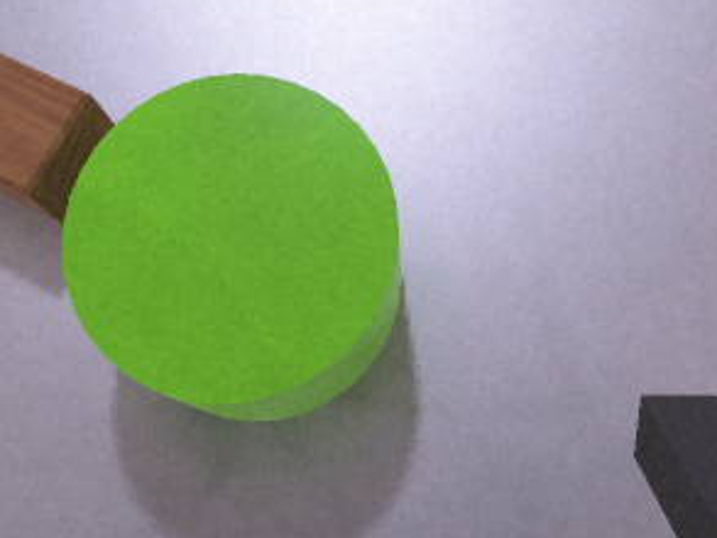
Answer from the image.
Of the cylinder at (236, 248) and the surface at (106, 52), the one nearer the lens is the cylinder at (236, 248).
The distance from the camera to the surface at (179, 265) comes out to 6 inches.
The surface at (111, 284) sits 6 inches from the camera.
